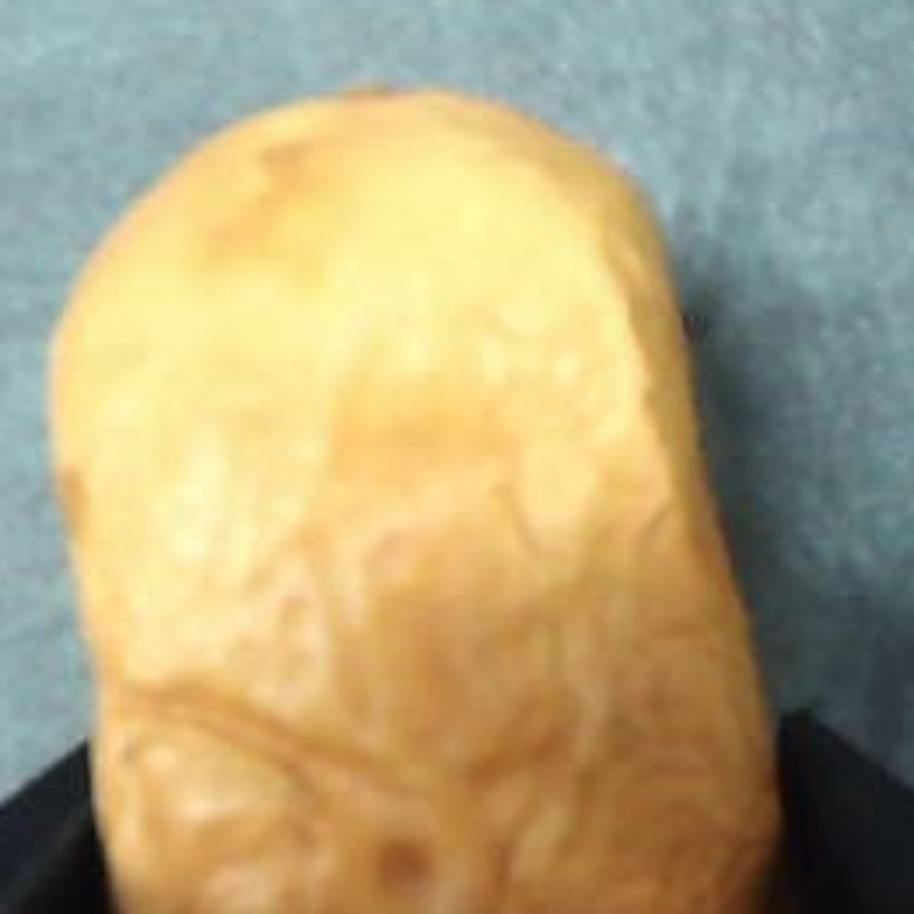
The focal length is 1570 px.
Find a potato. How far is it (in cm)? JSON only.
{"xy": [411, 719], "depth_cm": 9.6}
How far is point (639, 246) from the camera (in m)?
0.109
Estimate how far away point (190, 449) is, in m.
0.098
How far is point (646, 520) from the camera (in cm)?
10.2
